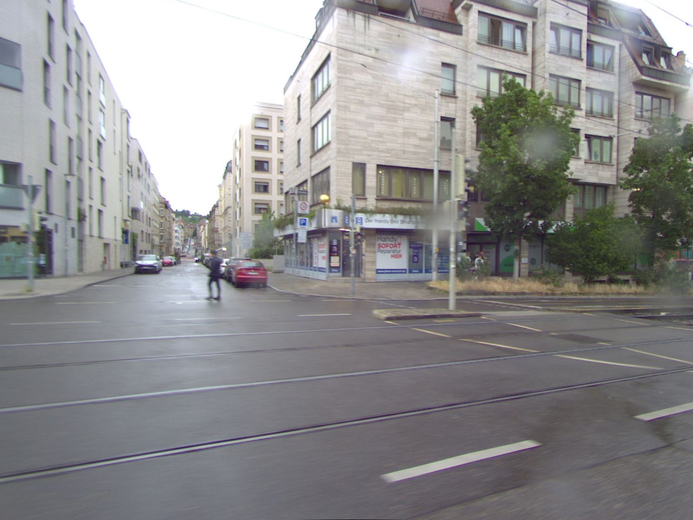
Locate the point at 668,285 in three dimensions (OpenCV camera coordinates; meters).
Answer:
(19.57, 1.48, 25.43)

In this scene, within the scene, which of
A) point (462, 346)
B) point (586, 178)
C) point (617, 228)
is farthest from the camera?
point (586, 178)

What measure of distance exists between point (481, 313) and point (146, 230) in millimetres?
77014

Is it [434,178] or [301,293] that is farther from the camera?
[434,178]

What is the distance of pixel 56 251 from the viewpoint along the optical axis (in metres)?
25.9

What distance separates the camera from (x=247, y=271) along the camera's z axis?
22.3 meters

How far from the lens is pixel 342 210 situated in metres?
22.8

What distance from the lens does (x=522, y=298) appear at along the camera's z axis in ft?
67.2

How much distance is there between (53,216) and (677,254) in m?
42.3

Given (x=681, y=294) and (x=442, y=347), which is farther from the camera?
(x=681, y=294)

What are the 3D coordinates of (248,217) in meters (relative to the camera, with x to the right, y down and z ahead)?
(-13.13, -5.45, 57.77)

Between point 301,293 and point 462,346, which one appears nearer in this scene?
point 462,346

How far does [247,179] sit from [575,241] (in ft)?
144

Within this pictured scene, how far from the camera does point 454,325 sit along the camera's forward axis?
10.0 m

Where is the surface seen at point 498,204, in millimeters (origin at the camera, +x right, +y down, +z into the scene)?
(8086, -2839, 22489)

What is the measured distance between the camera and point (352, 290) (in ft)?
67.6

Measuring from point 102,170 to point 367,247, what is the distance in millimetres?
28360

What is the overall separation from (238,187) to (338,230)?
4248 cm

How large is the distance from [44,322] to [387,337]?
7682 millimetres

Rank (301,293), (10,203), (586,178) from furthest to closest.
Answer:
(586,178)
(10,203)
(301,293)

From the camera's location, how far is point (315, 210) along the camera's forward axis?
24763 millimetres

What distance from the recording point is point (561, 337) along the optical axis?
8894 millimetres

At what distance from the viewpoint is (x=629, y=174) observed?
3012cm
